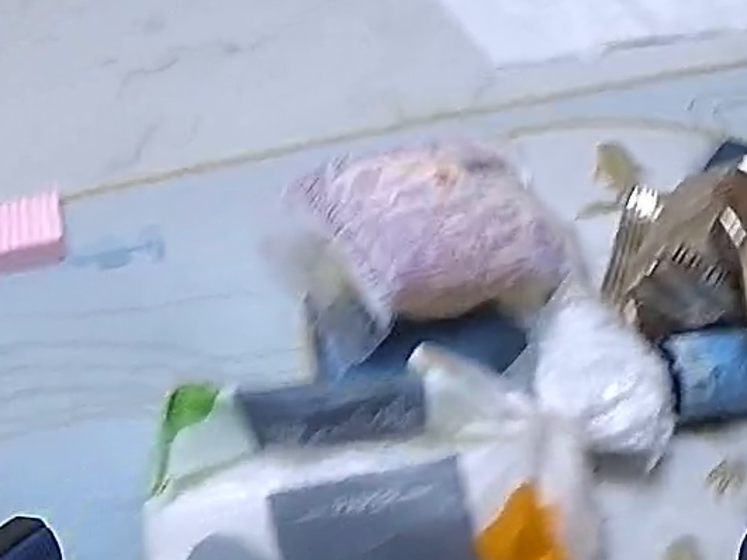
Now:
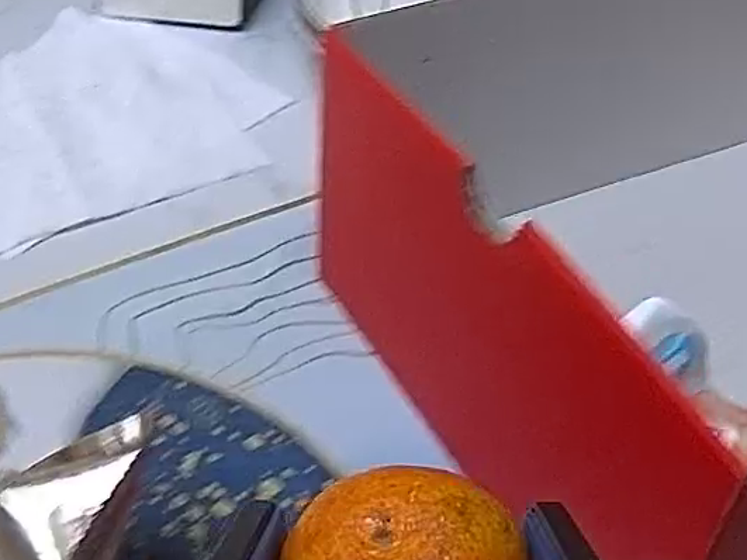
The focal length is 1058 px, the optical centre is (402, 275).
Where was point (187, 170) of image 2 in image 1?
[716, 19]
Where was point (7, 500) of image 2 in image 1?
[745, 166]
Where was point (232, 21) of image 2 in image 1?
out of view
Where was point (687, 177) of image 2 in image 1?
out of view
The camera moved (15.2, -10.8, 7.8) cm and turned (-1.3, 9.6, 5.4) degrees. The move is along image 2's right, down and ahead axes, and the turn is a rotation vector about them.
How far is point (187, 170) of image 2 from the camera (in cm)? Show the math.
Same point in image 1: (716, 19)
Lens distortion: too large to triangulate
Estimated depth ≈ 45.1 cm
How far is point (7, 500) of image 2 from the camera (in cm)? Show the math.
Same point in image 1: (745, 166)
Lens distortion: too large to triangulate
Estimated depth ≈ 25.8 cm
